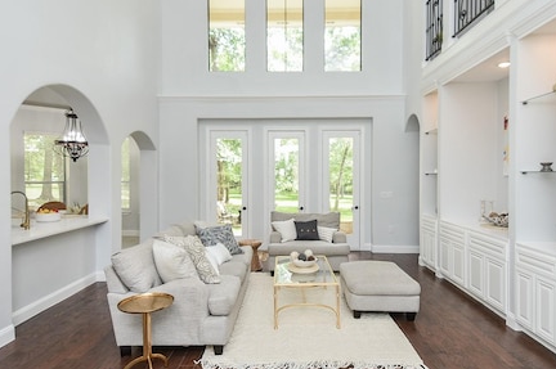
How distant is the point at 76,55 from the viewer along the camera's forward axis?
4.82 metres

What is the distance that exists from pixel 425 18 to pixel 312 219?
3877 mm

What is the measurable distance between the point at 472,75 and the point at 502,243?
2358 mm

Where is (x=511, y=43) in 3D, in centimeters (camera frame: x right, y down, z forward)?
(231, -140, 399)

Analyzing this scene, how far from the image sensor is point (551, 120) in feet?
12.8

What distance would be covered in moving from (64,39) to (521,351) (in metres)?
5.64

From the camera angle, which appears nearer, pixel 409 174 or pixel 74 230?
pixel 74 230

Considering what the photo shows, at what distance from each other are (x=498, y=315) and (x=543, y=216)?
1.18 m

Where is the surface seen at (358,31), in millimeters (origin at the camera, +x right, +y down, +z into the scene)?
(1621, -3094, 8131)

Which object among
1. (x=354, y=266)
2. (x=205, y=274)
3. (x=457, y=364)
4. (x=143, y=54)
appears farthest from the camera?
(x=143, y=54)

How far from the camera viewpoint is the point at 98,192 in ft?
18.4

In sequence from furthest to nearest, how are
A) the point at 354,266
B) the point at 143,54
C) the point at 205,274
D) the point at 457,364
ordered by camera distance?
the point at 143,54, the point at 354,266, the point at 205,274, the point at 457,364

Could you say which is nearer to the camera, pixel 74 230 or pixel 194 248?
pixel 194 248

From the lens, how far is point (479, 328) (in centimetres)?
400

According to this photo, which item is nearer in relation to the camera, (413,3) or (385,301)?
(385,301)

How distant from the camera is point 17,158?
8.17 meters

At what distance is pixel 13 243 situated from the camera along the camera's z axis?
3800 mm

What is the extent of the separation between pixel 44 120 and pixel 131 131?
132 inches

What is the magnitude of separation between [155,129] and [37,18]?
12.2 ft

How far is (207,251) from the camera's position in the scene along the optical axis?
4.71 m

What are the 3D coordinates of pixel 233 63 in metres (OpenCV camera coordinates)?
(-0.91, -2.47, 8.20)

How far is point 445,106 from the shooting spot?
576cm

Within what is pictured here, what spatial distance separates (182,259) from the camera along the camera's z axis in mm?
3598
